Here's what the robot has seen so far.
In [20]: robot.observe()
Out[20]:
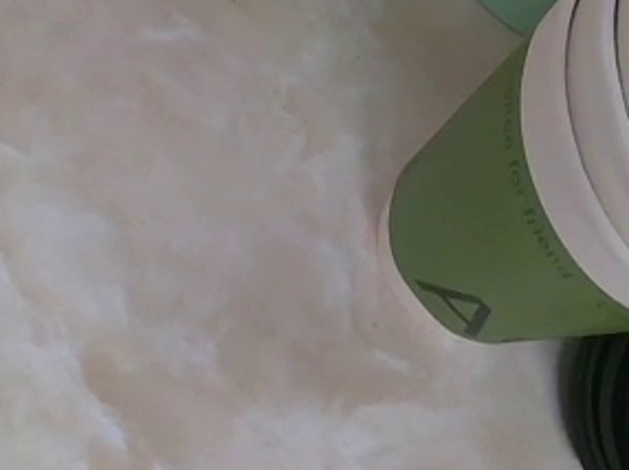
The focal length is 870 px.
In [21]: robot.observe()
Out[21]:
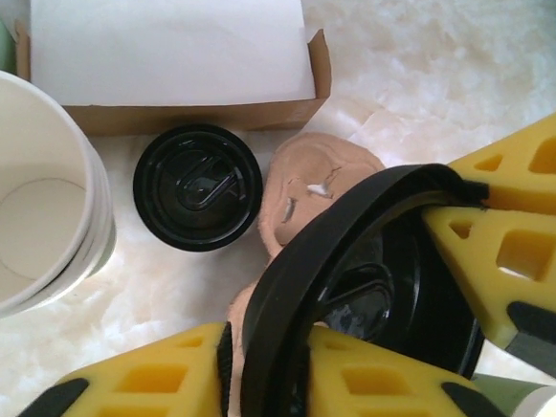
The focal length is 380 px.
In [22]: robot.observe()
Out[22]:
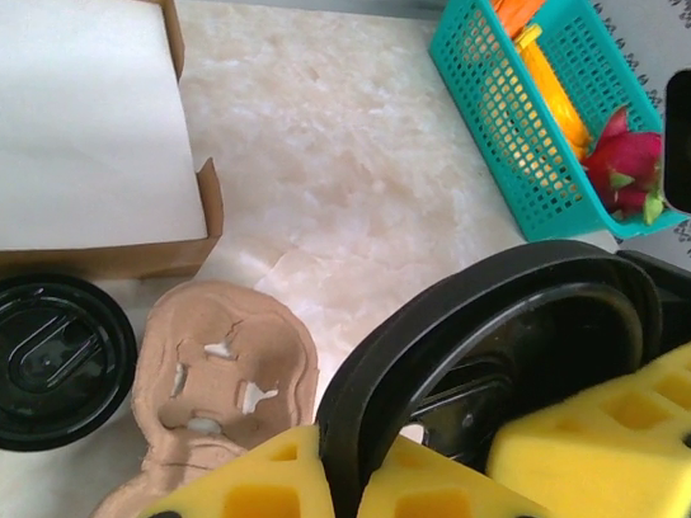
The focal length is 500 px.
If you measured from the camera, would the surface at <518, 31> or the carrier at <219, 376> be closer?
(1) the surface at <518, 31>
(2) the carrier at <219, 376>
(2)
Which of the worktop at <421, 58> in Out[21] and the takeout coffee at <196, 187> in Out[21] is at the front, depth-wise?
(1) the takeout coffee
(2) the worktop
(1)
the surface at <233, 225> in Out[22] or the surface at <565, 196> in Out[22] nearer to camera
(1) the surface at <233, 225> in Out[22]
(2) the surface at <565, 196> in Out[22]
(1)
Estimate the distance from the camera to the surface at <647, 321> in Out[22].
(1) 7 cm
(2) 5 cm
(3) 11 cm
(3)
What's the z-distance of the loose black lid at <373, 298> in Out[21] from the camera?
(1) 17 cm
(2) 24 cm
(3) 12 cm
(3)
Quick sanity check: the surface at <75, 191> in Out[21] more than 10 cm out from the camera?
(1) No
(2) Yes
(2)
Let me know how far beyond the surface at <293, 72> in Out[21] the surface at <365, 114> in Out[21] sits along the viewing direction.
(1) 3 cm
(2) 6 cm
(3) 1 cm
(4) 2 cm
(2)
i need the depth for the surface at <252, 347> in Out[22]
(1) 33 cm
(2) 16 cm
(1)
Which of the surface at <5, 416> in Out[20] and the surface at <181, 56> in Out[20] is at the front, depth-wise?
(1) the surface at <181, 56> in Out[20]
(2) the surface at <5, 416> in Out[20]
(2)
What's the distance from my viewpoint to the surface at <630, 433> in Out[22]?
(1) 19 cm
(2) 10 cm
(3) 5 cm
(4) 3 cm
(2)
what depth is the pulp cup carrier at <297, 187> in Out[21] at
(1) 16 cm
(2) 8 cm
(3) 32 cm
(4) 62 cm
(3)
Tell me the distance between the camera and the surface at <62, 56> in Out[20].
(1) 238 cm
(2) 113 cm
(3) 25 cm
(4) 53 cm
(3)
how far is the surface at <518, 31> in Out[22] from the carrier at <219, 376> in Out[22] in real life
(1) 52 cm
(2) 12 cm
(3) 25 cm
(1)
